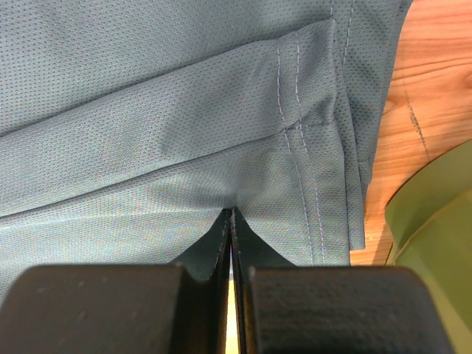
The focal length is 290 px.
Operator: State whether the olive-green basket located at (435, 214) appears left or right of the gripper.
Robot: Hmm, right.
Operator: Quick check: fingertips to the dark grey t-shirt located at (147, 110), along the approach axis, how far?
Robot: 0.5 inches.
Operator: Am I, at my fingertips, closer than 5 inches to the double-stitched hem located at (293, 110)?
Robot: Yes.
